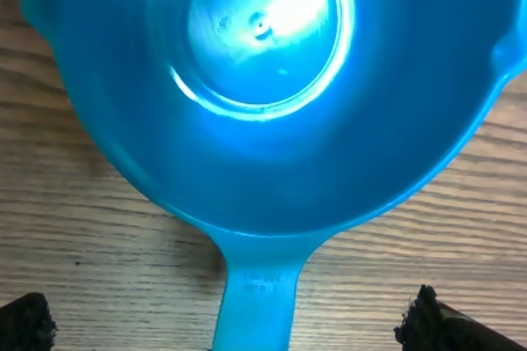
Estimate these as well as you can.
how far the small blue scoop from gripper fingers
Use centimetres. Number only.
6.7
